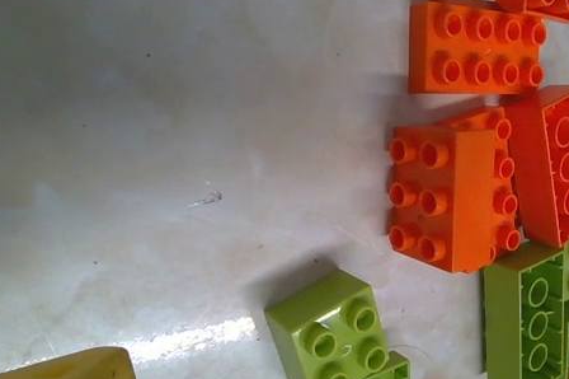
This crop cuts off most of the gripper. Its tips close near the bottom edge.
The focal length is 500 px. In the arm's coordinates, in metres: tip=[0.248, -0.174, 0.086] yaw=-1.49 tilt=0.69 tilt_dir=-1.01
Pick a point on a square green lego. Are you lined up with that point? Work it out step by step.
Square green lego: pixel (327, 328)
Going straight down, the gripper lands at: (210, 274)
Offset right in the image ≈ 0.030 m
Offset up in the image ≈ -0.017 m
Image right, in the arm's axes = (cos(yaw), sin(yaw)) = (cos(-1.49), sin(-1.49)) = (0.081, -0.997)
Image up, in the arm's axes = (-sin(yaw), cos(yaw)) = (0.997, 0.081)
Move = offset right * image right + offset up * image up = 0.030 * (0.081, -0.997) + (-0.017) * (0.997, 0.081) = (-0.015, -0.031) m
Target = tip + move = (0.248, -0.174) + (-0.015, -0.031) = (0.233, -0.205) m
Length of the move = sqrt((-0.015)^2 + (-0.031)^2) = 0.034 m
Lined up (within 0.02 m)? 0.034 >= 0.02, so no
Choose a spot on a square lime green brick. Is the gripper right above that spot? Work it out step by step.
Square lime green brick: pixel (525, 281)
Going straight down, the gripper lands at: (210, 274)
Offset right in the image ≈ 0.131 m
Offset up in the image ≈ -0.022 m
Image right, in the arm's axes = (cos(yaw), sin(yaw)) = (cos(-1.49), sin(-1.49)) = (0.081, -0.997)
Image up, in the arm's axes = (-sin(yaw), cos(yaw)) = (0.997, 0.081)
Move = offset right * image right + offset up * image up = 0.131 * (0.081, -0.997) + (-0.022) * (0.997, 0.081) = (-0.011, -0.132) m
Target = tip + move = (0.248, -0.174) + (-0.011, -0.132) = (0.237, -0.306) m
Length of the move = sqrt((-0.011)^2 + (-0.132)^2) = 0.132 m
Lined up (within 0.02 m)? 0.132 >= 0.02, so no
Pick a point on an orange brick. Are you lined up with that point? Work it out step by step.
Orange brick: pixel (471, 48)
Going straight down, the gripper lands at: (210, 274)
Offset right in the image ≈ 0.098 m
Offset up in the image ≈ 0.073 m
Image right, in the arm's axes = (cos(yaw), sin(yaw)) = (cos(-1.49), sin(-1.49)) = (0.081, -0.997)
Image up, in the arm's axes = (-sin(yaw), cos(yaw)) = (0.997, 0.081)
Move = offset right * image right + offset up * image up = 0.098 * (0.081, -0.997) + 0.073 * (0.997, 0.081) = (0.081, -0.092) m
Target = tip + move = (0.248, -0.174) + (0.081, -0.092) = (0.329, -0.266) m
Length of the move = sqrt(0.081^2 + (-0.092)^2) = 0.123 m
Lined up (within 0.02 m)? 0.123 >= 0.02, so no
